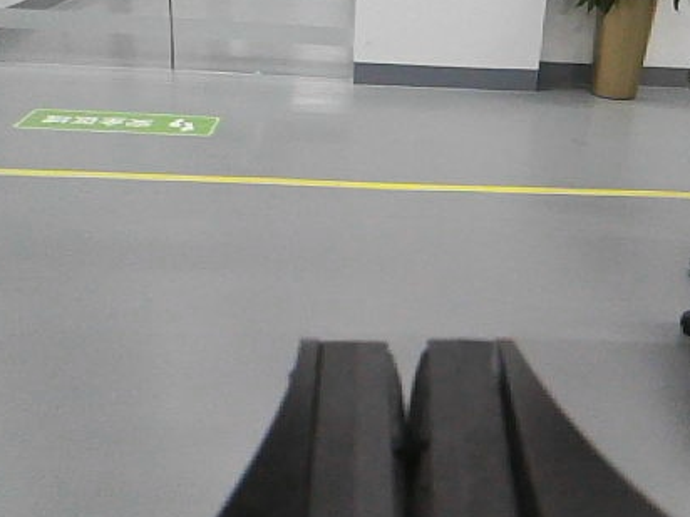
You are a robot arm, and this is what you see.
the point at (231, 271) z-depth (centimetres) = 218
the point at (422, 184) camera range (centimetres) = 279
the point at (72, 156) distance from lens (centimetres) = 295
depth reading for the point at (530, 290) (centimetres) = 213
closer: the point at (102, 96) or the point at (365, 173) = point at (365, 173)
